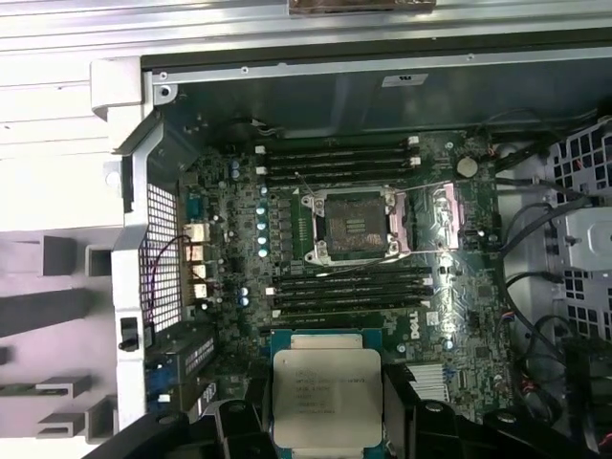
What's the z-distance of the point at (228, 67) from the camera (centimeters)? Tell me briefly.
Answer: The point at (228, 67) is at a depth of 23.1 cm.
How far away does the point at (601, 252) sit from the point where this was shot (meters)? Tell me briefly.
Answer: The point at (601, 252) appears at a camera distance of 0.289 m.
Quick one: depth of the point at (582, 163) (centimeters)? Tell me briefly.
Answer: The z-distance from the camera to the point at (582, 163) is 34.2 cm.
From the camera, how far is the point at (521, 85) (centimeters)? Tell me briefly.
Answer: The point at (521, 85) is at a depth of 28.5 cm.
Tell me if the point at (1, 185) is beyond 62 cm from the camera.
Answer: no
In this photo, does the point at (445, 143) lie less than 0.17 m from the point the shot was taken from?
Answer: no
